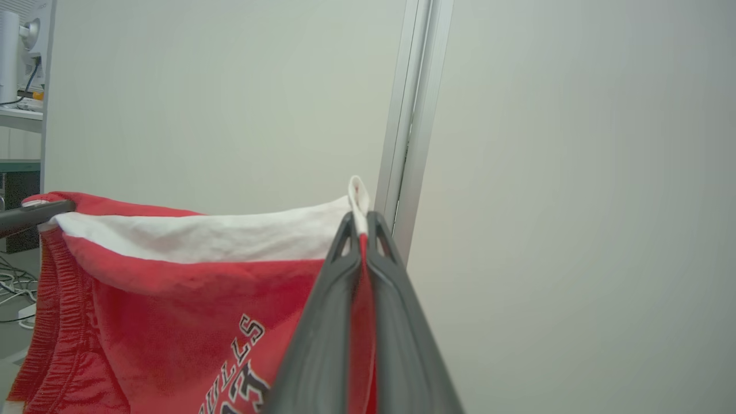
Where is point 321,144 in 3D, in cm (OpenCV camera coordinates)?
(-7.2, -9.8, 46.6)

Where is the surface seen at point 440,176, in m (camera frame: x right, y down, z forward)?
(0.112, -0.040, 0.423)

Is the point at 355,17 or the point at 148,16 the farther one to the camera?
the point at 148,16

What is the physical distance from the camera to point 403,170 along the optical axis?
434mm

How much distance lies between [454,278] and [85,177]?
2.524 feet

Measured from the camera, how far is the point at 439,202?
1.406 feet

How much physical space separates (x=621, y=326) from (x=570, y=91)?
32.6cm

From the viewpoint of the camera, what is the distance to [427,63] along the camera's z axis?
1.332 ft

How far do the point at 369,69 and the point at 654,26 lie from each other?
1.211ft

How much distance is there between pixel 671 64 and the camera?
0.323m

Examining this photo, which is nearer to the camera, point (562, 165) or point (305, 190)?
point (562, 165)

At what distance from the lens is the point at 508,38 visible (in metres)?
0.372

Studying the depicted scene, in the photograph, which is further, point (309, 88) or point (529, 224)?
point (309, 88)

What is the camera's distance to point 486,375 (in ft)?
1.399

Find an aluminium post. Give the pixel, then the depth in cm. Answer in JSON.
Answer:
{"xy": [411, 115], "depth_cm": 42.2}

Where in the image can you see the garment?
(184, 287)

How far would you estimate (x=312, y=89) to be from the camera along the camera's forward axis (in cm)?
46.1

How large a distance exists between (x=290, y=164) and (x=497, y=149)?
0.328 meters

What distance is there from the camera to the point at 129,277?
0.165 meters
